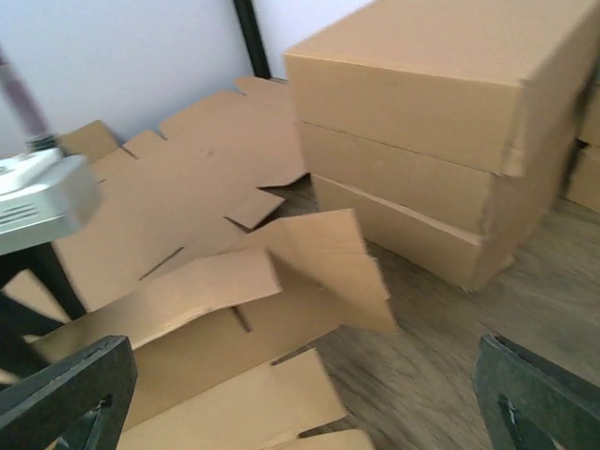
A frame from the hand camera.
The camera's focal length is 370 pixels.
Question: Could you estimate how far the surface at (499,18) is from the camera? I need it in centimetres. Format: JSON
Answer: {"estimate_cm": 26.4}

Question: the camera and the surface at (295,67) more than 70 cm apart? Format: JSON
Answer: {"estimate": false}

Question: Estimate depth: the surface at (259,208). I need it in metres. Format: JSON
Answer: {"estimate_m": 0.449}

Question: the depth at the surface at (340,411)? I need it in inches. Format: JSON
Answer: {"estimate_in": 10.0}

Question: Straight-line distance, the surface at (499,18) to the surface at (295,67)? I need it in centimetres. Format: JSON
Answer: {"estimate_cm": 15.2}

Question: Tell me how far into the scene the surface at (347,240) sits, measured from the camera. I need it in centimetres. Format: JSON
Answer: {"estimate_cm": 21.0}

